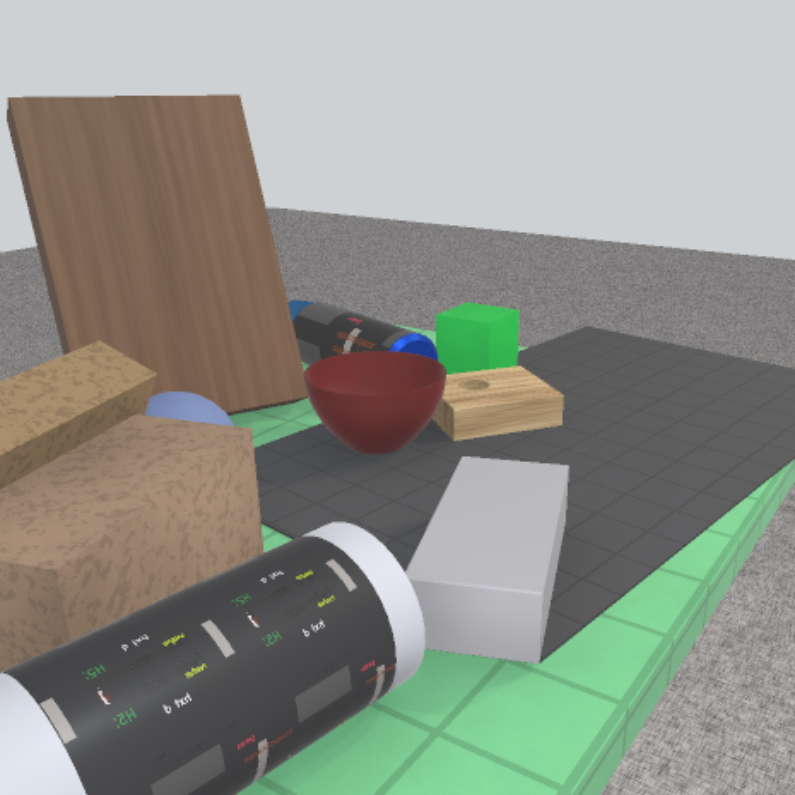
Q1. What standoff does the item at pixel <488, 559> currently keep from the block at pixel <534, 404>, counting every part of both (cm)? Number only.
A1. 10

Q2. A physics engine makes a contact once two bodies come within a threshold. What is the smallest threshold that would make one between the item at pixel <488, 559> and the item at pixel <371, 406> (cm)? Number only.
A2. 7

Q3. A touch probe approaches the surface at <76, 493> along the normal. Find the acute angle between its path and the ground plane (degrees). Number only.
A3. 90

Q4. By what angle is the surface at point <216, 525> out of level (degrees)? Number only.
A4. 90

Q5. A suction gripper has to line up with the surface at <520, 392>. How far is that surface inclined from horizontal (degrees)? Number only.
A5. 2

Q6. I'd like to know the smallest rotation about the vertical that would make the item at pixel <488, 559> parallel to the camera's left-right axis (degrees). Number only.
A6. 75

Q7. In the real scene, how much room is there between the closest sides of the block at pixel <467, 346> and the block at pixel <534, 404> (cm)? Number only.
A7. 3

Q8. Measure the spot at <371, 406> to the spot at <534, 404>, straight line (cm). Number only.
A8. 13

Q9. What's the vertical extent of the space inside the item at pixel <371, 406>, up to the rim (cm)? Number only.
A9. 4

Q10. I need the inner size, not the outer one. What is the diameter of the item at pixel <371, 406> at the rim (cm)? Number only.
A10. 9

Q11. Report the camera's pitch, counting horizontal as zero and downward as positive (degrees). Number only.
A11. 20

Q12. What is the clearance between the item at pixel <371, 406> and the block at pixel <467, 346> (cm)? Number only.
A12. 10

